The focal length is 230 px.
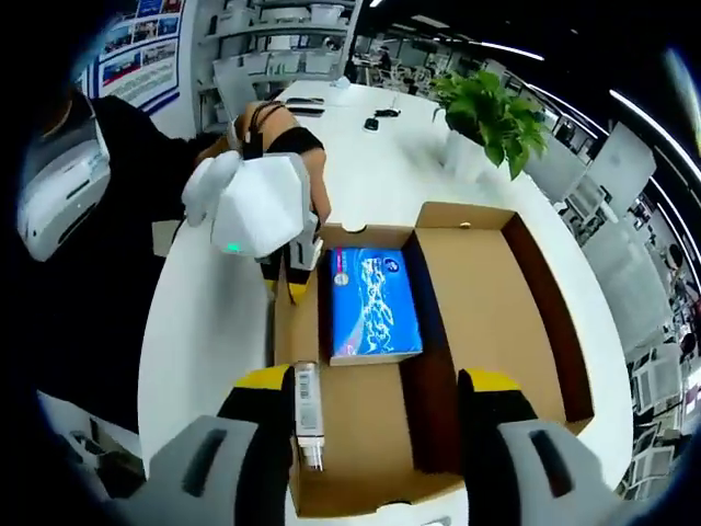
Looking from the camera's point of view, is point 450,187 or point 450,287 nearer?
point 450,287

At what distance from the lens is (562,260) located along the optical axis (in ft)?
1.677

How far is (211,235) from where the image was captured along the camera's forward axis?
14.0 centimetres

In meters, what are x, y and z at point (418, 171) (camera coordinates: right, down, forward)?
(0.139, -0.252, 0.564)

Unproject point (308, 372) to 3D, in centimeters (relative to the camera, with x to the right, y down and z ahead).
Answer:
(-6.0, 10.9, 21.8)

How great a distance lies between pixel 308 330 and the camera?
0.907 ft

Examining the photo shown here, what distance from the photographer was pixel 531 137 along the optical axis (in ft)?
1.268

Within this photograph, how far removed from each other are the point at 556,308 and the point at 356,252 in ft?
0.880

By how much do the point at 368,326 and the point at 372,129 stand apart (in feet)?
2.219

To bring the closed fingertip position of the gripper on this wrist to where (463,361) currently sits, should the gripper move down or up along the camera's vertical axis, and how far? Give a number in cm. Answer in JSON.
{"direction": "down", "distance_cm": 3.4}

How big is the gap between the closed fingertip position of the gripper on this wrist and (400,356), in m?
0.125

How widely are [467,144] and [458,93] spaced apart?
0.141 metres

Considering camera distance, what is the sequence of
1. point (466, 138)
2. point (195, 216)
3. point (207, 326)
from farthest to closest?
point (466, 138)
point (207, 326)
point (195, 216)

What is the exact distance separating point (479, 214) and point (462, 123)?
35.4 cm

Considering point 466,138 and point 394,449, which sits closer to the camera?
point 394,449

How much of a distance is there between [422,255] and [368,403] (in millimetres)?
186

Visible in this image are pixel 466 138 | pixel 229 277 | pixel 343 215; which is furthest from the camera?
pixel 466 138

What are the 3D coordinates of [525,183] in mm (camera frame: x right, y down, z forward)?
(676, -356, 770)

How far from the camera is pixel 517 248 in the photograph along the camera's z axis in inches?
11.02

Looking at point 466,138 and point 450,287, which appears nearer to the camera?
point 450,287

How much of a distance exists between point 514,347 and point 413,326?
0.393ft

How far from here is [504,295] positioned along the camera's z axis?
0.799 ft

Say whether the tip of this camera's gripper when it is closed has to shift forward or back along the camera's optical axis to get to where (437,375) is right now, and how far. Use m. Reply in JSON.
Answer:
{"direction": "forward", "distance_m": 0.085}

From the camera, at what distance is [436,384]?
0.211 metres

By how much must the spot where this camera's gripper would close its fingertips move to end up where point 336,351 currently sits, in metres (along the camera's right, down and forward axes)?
(-0.040, 0.027, 0.088)

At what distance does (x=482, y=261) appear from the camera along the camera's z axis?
10.58 inches

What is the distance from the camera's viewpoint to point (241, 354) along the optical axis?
240 mm
